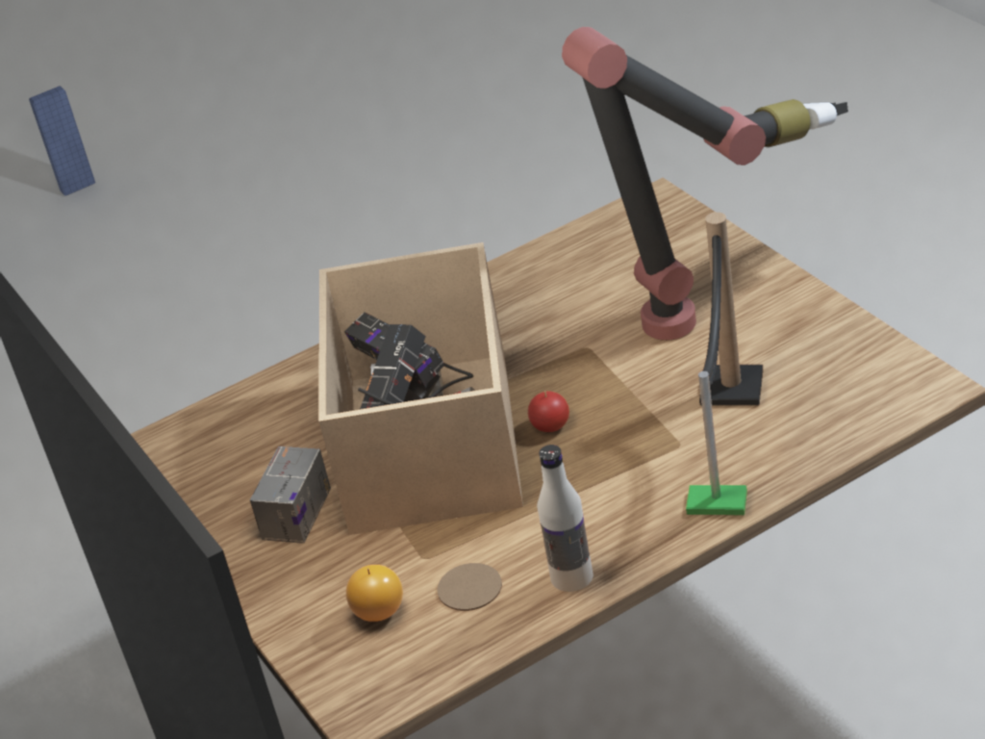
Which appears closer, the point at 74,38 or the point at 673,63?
the point at 673,63

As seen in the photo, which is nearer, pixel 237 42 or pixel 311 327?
pixel 311 327

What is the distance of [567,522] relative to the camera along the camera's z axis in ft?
8.415

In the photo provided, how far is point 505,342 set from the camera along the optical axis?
10.244 ft

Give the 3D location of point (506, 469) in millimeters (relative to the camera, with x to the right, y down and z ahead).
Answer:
(20, 144, 2749)

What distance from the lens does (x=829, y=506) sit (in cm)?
369.6

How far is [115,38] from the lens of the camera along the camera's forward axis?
19.016 feet

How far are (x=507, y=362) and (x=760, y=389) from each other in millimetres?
423

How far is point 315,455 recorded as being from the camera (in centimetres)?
283.4

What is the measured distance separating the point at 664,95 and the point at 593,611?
765 millimetres

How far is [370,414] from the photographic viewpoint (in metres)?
2.671

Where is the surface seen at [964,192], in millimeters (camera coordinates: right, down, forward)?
(1109, -415, 4465)

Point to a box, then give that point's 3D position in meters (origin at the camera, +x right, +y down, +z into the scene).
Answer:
(290,495), at (-0.294, 0.183, 2.771)

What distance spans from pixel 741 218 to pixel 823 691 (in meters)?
1.505

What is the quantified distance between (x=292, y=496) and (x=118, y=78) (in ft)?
10.187

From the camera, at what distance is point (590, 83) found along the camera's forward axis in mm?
2758

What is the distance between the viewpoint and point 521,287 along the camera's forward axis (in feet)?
10.624

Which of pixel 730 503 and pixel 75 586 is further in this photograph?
pixel 75 586
